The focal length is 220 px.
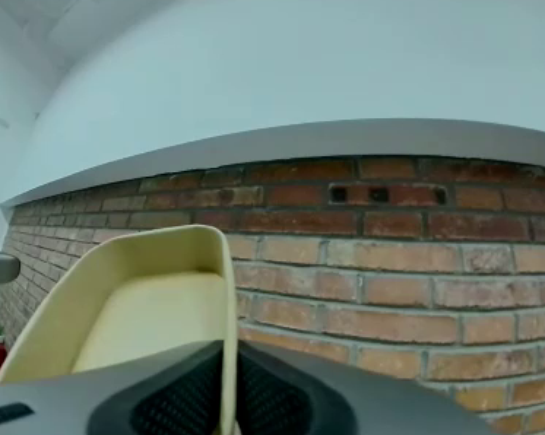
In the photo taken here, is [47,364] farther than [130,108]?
No

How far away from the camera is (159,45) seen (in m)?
0.678

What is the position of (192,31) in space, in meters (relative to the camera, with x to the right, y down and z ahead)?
(-0.254, -0.679, 0.631)

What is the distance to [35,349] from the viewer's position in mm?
79

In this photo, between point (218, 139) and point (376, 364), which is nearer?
point (376, 364)

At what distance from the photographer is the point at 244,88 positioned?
40.2 centimetres

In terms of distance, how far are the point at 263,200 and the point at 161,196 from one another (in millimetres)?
296

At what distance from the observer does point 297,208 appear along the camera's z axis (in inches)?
17.11

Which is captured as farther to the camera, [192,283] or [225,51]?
[225,51]

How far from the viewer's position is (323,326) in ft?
1.120

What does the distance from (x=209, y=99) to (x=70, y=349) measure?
1.535 ft

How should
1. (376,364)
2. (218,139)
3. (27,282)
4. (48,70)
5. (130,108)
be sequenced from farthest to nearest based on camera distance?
(48,70)
(27,282)
(130,108)
(218,139)
(376,364)

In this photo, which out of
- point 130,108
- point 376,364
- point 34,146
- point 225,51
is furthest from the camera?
point 34,146

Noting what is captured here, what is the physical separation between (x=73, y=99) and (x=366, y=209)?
154.1 cm

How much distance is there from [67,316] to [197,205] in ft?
1.350

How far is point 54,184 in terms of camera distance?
598mm

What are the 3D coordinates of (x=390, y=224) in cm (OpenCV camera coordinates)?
(20.9, 1.0, 38.0)

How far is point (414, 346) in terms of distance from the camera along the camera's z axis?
296 millimetres

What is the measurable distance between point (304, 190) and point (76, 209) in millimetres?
877

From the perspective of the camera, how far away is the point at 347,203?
0.413m

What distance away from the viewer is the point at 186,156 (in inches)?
17.27

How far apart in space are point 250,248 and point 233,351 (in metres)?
0.335

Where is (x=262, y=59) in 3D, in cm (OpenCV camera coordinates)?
(-1.0, -34.4, 42.9)
